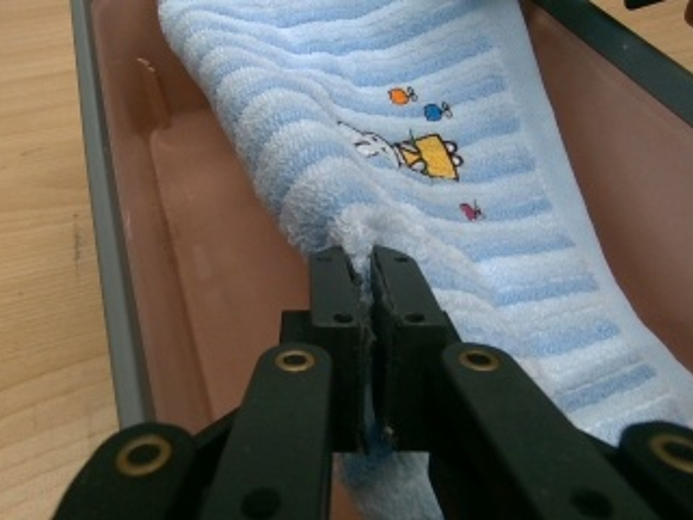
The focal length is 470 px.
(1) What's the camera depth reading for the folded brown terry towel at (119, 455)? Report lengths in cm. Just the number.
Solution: not visible
